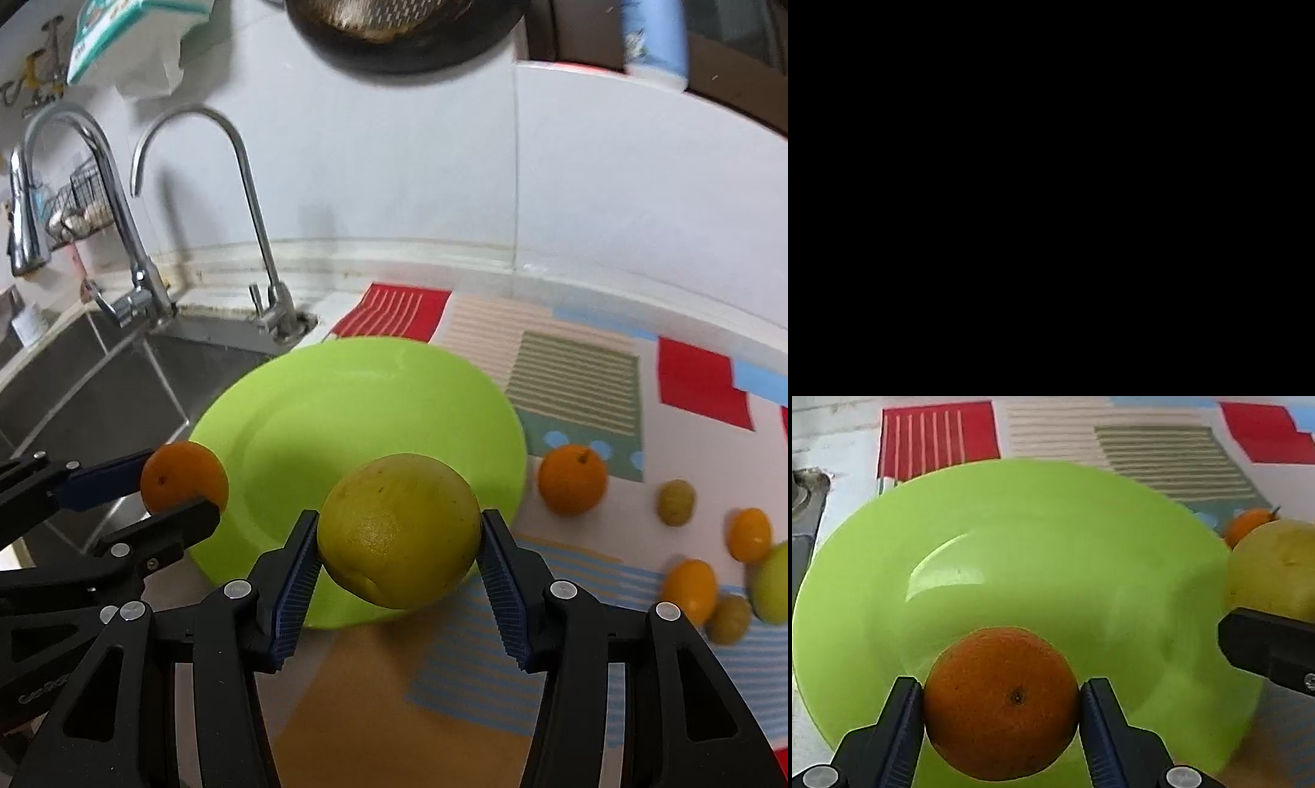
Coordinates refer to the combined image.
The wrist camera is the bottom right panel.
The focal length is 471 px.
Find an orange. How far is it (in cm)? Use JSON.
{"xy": [1001, 702], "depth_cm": 10.6}
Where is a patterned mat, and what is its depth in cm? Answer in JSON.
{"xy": [1274, 448], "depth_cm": 35.5}
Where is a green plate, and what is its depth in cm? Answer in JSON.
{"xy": [1006, 548], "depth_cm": 25.2}
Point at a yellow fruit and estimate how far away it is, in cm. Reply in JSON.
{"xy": [1292, 581], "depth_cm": 12.0}
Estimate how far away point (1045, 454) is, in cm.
33.3
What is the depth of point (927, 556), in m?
0.244
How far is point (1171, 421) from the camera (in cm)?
36.4
